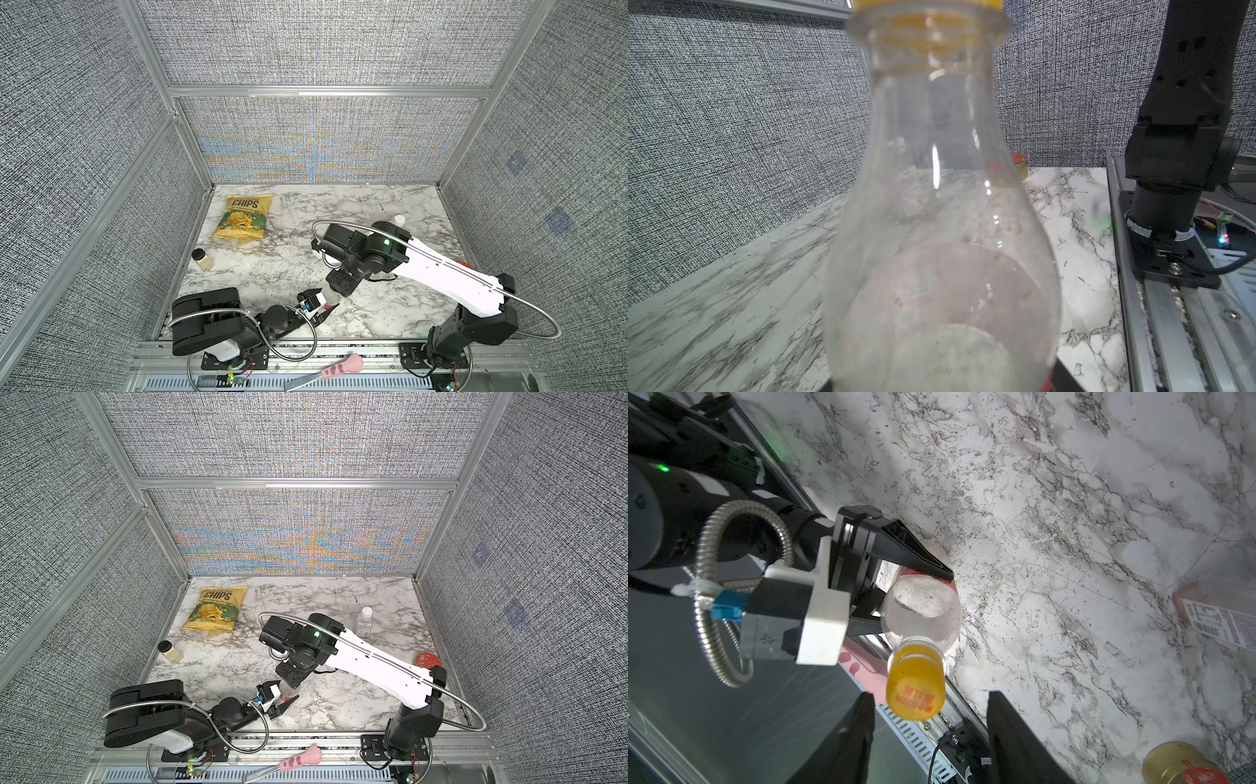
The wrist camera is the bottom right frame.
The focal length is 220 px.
Distance from the end of the fingers to the orange-yellow cap seen at 916,690, please. (in mm) Digits only.
10
